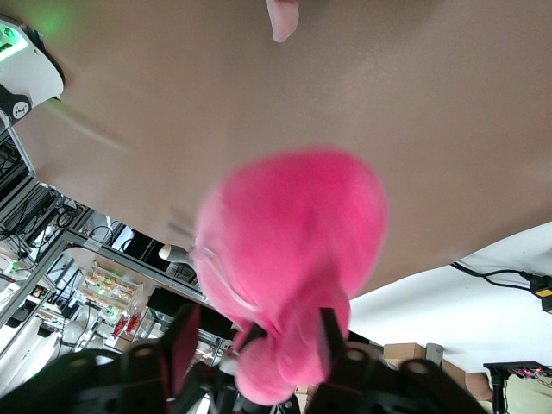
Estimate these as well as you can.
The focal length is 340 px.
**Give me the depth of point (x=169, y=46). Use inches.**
21.7in

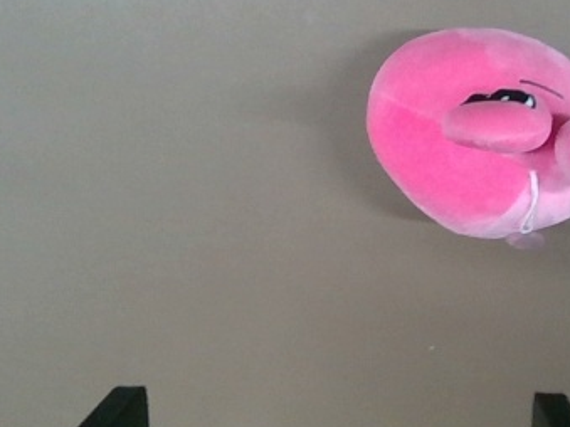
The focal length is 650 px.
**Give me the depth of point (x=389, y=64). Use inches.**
18.5in

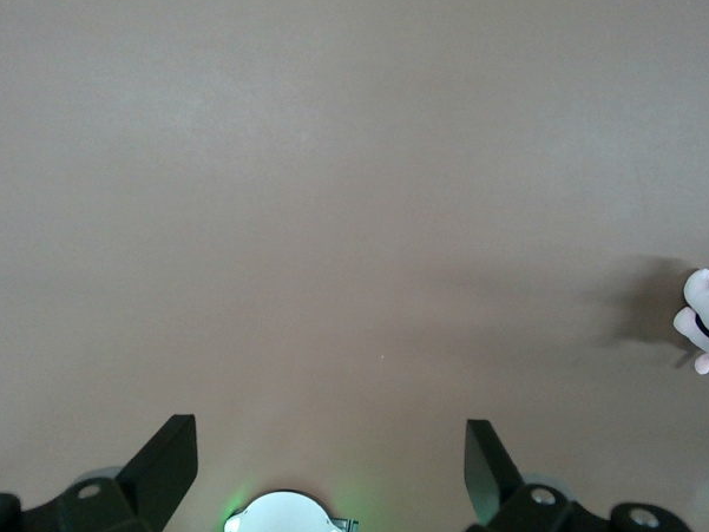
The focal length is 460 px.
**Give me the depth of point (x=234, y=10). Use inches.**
22.5in

